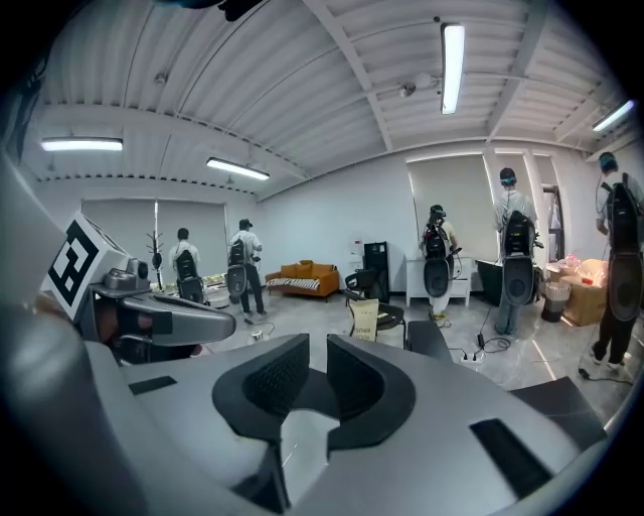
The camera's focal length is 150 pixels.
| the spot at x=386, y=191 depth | 2.58 meters |
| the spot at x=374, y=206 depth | 2.72 meters |
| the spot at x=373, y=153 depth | 2.39 meters |
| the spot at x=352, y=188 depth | 2.88 meters |
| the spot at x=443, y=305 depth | 1.57 meters |
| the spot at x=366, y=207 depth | 2.80 meters |
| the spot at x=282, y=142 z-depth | 2.09 meters |
